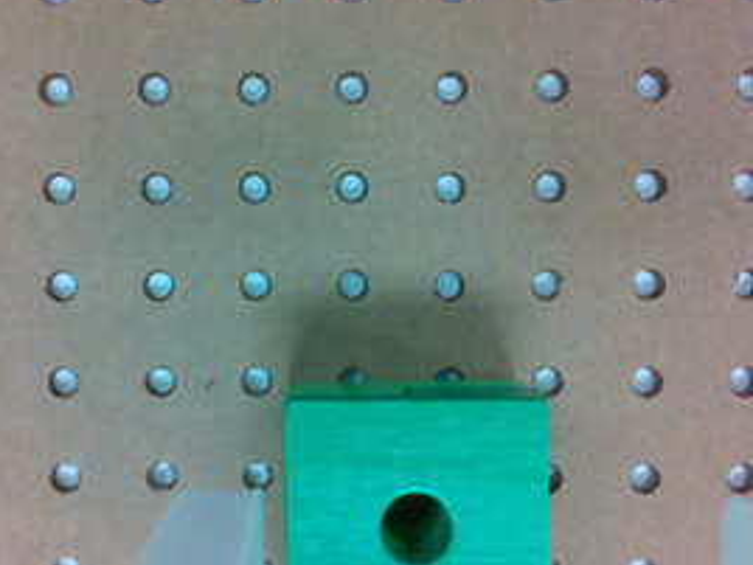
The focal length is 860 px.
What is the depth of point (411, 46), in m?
0.219
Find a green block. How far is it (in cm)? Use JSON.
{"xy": [417, 518], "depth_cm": 21.6}
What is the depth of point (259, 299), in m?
0.225
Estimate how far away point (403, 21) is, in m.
0.219
